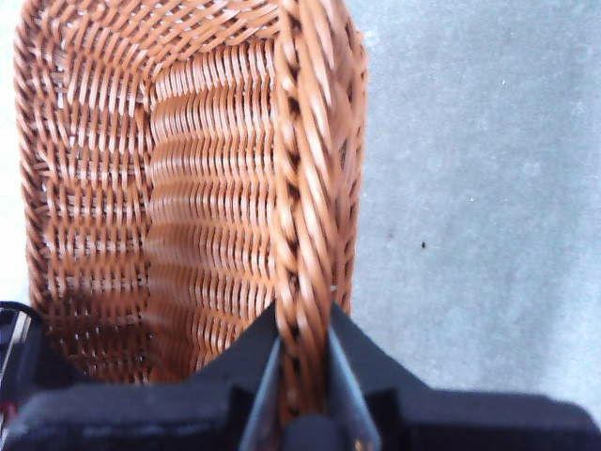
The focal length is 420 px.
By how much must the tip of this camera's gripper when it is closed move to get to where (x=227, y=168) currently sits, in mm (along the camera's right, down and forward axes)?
(-39, -56, 78)

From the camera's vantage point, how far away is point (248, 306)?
0.189 meters

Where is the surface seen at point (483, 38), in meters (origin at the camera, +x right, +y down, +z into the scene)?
(0.128, -0.136, 0.311)

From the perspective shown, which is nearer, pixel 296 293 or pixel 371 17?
pixel 296 293

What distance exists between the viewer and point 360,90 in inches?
5.07

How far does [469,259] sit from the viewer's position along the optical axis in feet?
0.937

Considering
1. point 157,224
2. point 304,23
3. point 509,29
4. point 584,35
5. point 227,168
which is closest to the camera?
point 304,23

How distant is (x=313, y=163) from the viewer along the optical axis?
10.5 cm

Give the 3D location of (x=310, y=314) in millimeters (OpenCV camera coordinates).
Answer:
(1, 23, 105)

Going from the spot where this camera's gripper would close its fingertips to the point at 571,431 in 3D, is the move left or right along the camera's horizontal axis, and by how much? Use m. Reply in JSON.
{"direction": "right", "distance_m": 0.033}

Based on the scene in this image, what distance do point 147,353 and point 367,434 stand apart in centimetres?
21.1

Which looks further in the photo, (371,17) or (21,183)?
(371,17)

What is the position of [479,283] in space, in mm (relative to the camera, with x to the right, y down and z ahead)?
(113, 39, 280)

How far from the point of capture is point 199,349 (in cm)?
21.0

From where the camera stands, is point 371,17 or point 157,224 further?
point 371,17

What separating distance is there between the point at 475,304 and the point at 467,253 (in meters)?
0.034

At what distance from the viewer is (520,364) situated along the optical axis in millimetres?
262

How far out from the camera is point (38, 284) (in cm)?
21.4

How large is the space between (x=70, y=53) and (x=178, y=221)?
0.103 m

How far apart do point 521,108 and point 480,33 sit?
6.8 centimetres

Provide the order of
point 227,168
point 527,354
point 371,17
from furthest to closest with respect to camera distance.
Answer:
point 371,17, point 527,354, point 227,168

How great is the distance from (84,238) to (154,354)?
75 mm

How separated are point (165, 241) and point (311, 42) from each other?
6.24 inches

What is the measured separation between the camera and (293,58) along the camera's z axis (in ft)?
0.352

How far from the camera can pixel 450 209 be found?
0.297 m

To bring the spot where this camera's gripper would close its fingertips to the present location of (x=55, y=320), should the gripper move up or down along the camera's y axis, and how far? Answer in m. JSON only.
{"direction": "down", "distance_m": 0.020}

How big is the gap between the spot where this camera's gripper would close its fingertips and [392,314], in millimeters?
189
